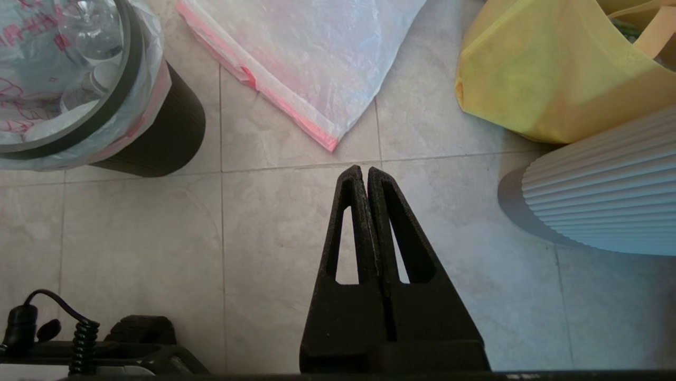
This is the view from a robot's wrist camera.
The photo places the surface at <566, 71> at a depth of 42.5 centimeters.
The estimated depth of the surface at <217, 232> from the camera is 62.6 centimeters.
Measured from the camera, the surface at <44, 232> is 62.5 centimeters away.
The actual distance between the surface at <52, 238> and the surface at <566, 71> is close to 89.6 centimeters.
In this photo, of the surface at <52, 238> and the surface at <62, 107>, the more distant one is the surface at <52, 238>.
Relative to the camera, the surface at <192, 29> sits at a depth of 62.4 centimeters.
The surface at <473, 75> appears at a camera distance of 57.9 centimeters.
